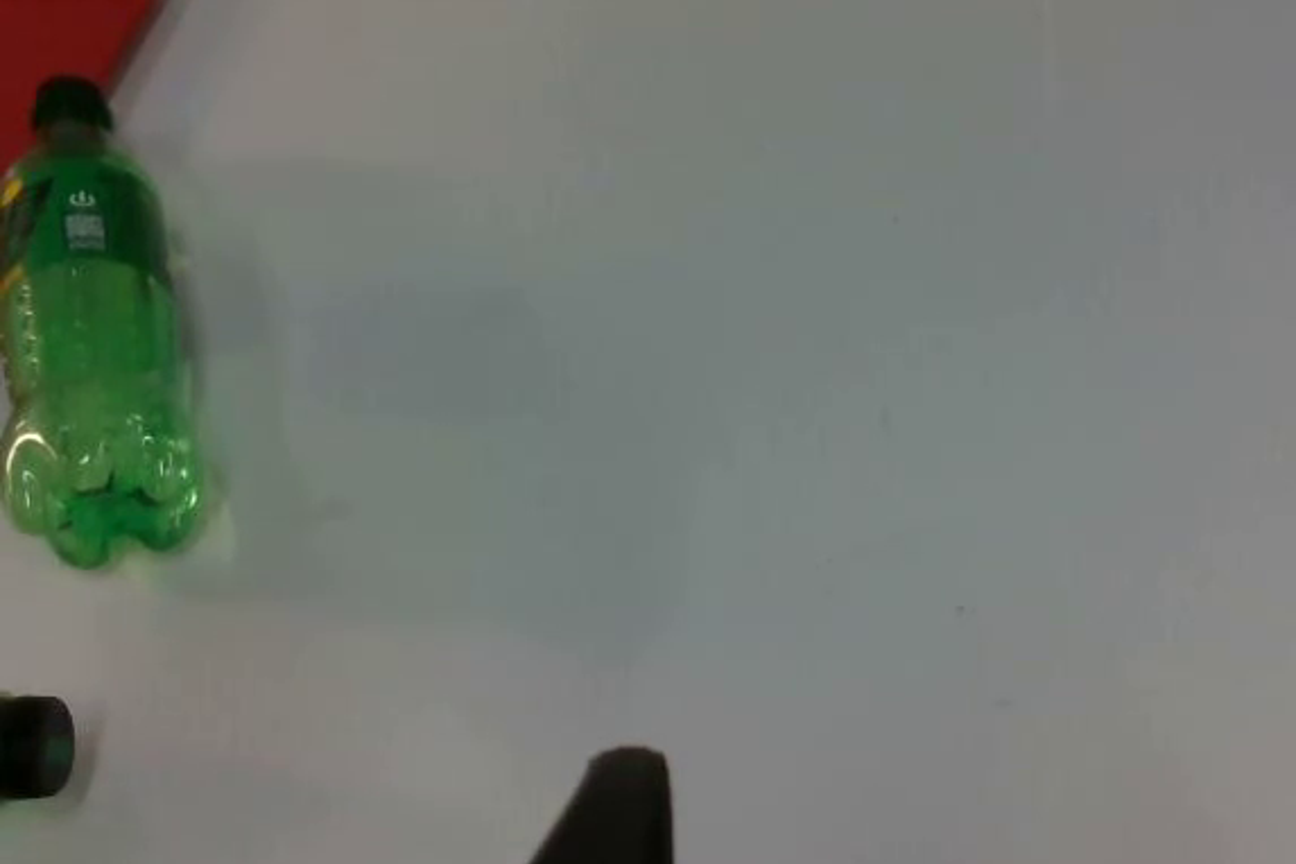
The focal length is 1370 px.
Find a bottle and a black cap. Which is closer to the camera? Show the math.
Bottle: pixel (102, 471), depth ≈ 44.7 cm
Black cap: pixel (37, 729), depth ≈ 39.7 cm
Depths: 39.7 < 44.7
Closer: black cap
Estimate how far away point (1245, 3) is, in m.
0.693
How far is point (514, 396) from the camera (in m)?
0.526
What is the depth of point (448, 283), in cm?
56.7
